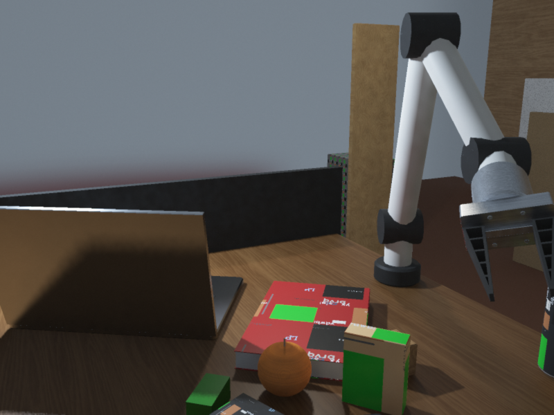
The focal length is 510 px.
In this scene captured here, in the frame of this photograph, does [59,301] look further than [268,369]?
Yes

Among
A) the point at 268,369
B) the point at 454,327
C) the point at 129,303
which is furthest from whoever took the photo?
the point at 454,327

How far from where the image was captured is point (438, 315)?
0.832 m

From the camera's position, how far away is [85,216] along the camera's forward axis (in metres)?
0.676

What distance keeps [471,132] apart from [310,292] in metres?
0.359

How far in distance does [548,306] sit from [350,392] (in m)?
0.280

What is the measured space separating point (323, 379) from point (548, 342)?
11.48 inches

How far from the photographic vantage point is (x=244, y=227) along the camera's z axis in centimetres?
115.9

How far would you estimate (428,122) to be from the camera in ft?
2.696

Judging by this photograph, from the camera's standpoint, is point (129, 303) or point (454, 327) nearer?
point (129, 303)

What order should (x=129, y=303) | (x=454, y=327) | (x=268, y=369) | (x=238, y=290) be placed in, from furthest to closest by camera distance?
1. (x=238, y=290)
2. (x=454, y=327)
3. (x=129, y=303)
4. (x=268, y=369)

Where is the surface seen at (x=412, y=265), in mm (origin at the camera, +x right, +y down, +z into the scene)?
(253, 110, 953)

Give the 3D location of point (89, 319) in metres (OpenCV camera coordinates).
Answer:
(-0.280, 0.167, 0.761)

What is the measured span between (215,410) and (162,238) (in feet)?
0.761

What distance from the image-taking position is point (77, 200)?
0.988 metres

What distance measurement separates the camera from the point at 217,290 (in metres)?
0.900

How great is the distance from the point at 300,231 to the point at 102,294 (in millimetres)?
583

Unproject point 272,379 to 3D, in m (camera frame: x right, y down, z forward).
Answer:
(-0.005, 0.201, 0.594)

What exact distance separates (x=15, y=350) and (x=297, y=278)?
493 mm

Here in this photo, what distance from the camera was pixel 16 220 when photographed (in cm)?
69.3

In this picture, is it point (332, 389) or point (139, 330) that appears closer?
point (332, 389)

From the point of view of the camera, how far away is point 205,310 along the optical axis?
0.728 m

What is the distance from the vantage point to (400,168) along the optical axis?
0.872 meters
